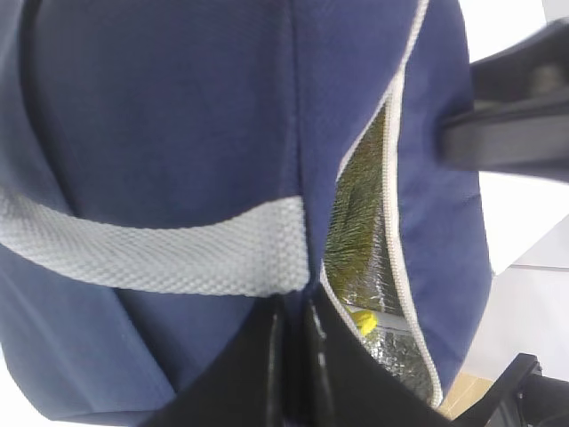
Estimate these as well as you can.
| nearer item, the spot at pixel (283, 265) vs the spot at pixel (516, 313) | the spot at pixel (283, 265) |
| the spot at pixel (554, 269) depth estimate | 102.0 cm |
| farther of the spot at pixel (543, 255) and the spot at pixel (254, 414) | the spot at pixel (543, 255) |
| the spot at pixel (544, 247) depth value | 102.6 cm |
| camera-to-spot at pixel (559, 240) distance | 99.1 cm |
